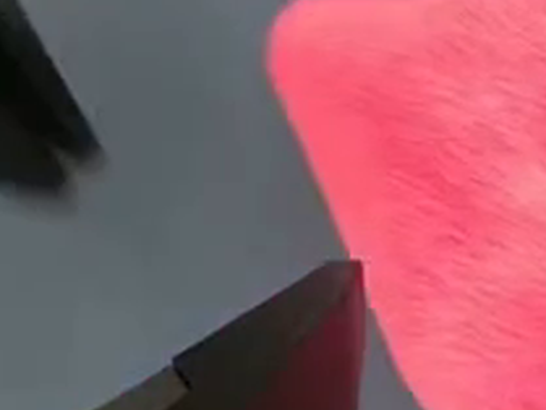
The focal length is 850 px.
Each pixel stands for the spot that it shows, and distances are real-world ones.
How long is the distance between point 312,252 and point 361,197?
3.7 centimetres

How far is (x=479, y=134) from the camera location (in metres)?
0.230

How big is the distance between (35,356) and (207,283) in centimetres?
6.9

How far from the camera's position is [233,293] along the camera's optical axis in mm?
287

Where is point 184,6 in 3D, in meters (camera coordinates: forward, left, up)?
(0.314, 0.030, 0.072)

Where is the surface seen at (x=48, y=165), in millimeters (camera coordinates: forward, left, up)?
(240, 57, 11)

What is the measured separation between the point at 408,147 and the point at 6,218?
163mm

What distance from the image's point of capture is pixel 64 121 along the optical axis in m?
0.236

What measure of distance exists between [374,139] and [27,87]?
0.092 metres

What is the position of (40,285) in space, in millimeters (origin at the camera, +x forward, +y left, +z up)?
(321, 78, -28)

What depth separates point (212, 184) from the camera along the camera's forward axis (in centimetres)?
29.7

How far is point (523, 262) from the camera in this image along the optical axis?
0.734ft

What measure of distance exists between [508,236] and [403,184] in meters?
0.034

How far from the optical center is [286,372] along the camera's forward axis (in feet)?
0.250

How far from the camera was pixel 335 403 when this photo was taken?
9.2cm

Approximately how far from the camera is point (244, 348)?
0.082 metres

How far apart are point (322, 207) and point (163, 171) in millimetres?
62

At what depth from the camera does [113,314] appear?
0.306 m
